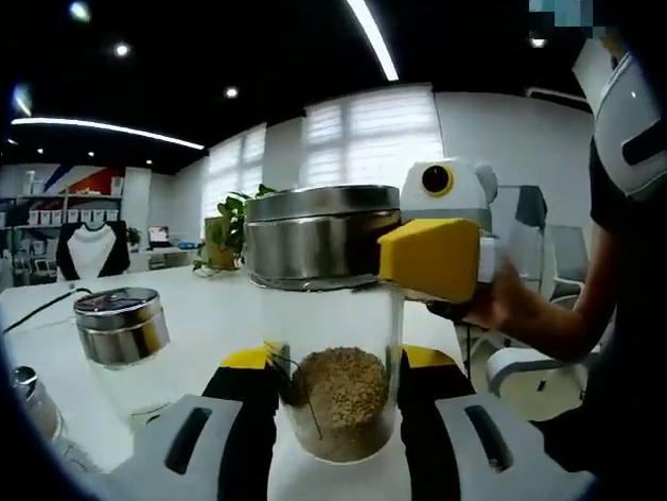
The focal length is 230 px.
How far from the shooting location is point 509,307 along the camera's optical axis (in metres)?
0.141

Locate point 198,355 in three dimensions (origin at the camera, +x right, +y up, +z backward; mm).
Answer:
(-177, -136, -230)

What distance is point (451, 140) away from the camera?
1859mm

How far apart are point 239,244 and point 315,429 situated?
2.702 feet

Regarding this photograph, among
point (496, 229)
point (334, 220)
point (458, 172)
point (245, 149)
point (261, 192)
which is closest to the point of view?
point (334, 220)

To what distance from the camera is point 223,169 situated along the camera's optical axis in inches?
133.61

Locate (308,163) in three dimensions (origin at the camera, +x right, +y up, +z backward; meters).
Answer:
(-0.322, 1.078, -2.634)

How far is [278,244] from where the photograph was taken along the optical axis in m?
0.064

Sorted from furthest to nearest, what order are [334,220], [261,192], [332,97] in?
1. [332,97]
2. [261,192]
3. [334,220]

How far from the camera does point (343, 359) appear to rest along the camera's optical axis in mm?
69

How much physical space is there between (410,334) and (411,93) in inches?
106.63

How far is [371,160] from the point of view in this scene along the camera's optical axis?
2.308m

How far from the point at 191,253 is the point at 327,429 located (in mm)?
3016

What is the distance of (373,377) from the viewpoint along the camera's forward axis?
0.071 m

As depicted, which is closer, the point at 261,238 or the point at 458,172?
the point at 261,238

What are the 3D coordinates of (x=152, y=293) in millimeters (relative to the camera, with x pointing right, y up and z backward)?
(-93, -22, -85)

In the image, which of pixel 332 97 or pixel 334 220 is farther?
pixel 332 97

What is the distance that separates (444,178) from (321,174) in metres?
2.572

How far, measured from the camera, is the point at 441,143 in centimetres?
195.1

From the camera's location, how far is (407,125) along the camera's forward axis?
6.870 ft

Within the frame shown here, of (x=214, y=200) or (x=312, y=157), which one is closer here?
(x=312, y=157)

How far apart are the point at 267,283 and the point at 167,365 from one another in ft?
0.822

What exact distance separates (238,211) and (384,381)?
0.850 metres
